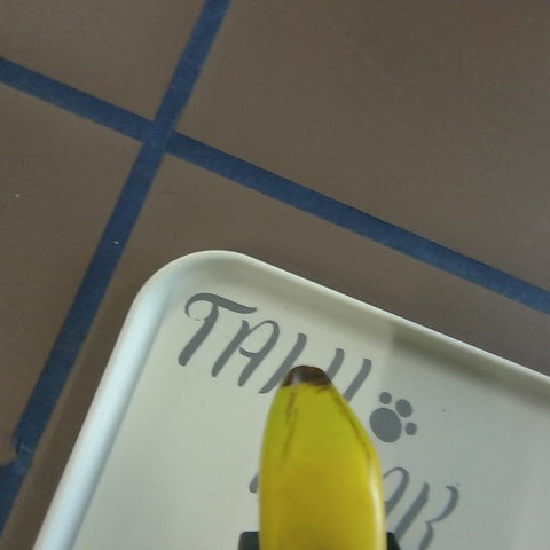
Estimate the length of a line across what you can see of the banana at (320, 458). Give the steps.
Actual span ~ 2.9 cm
Opposite edges: (261, 458), (377, 458)
Span in pixels = 377 - 261 = 116 px
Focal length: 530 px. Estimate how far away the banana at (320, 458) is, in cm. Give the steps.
Depth = focal length * actual span / span in pixels = 530 * 2.9 / 116 = 13.2 cm
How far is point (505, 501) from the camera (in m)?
0.216
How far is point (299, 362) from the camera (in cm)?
21.3
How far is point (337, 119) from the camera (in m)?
0.227
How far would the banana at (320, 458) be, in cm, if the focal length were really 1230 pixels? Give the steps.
Depth = focal length * actual span / span in pixels = 1230 * 2.9 / 116 = 30.8 cm
